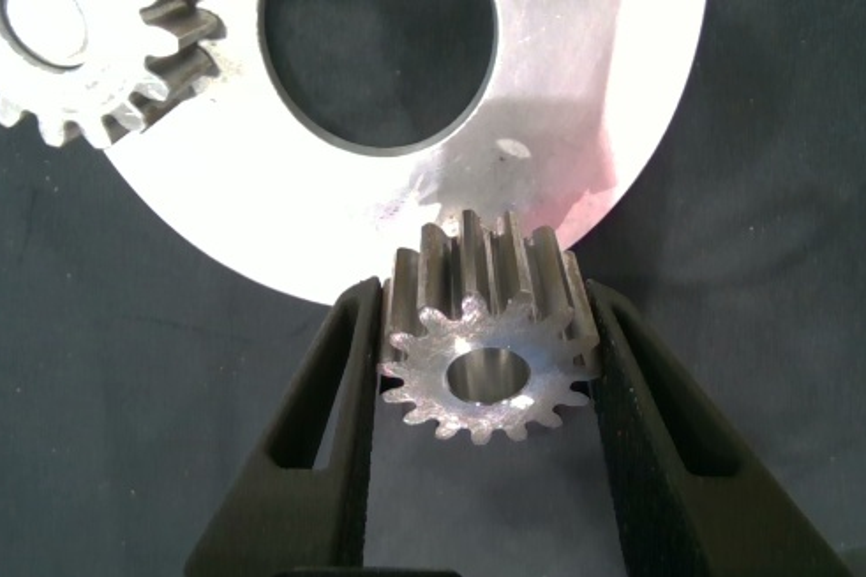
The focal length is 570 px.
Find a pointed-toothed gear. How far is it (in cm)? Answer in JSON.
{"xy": [97, 99], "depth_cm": 9.9}
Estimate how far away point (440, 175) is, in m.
0.138
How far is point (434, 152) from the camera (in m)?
0.136
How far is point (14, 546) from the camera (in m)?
0.222
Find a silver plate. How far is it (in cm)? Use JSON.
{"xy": [297, 203], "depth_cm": 14.0}
